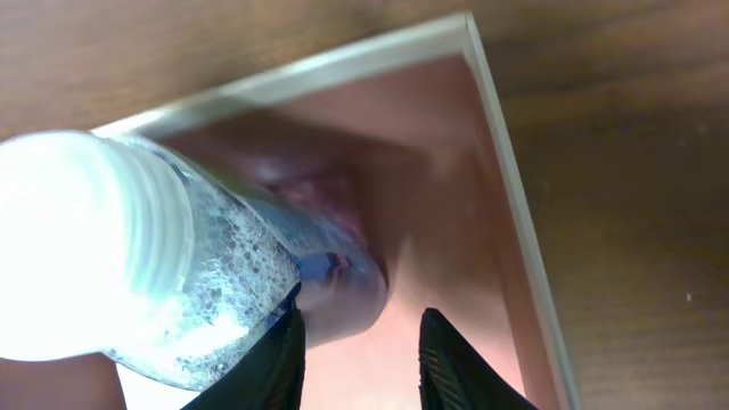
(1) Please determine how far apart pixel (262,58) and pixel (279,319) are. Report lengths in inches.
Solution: 6.8
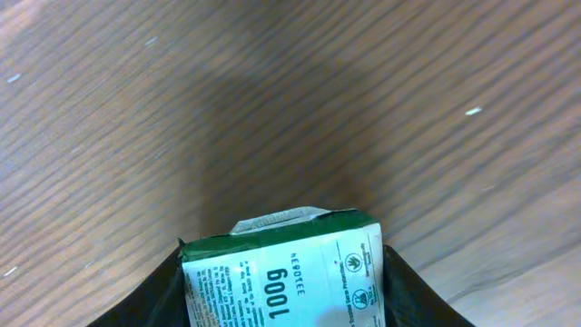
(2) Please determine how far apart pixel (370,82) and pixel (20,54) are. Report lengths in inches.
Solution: 5.3
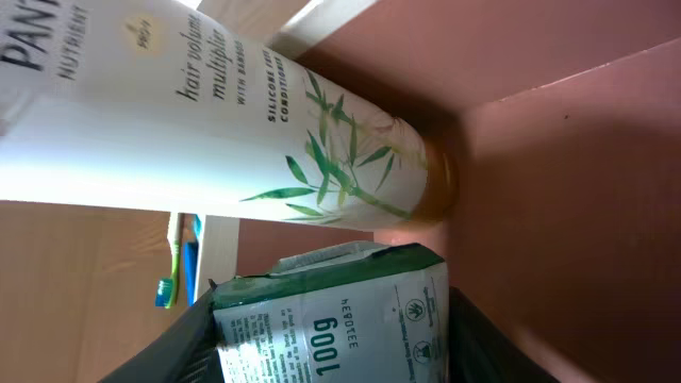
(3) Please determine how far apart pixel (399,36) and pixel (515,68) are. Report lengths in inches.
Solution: 1.8
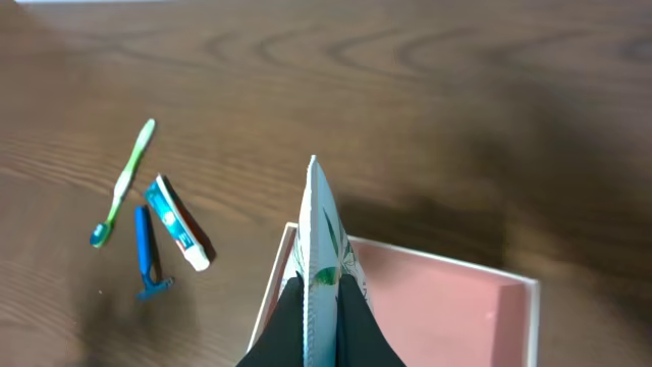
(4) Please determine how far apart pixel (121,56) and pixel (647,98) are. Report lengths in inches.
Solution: 27.4
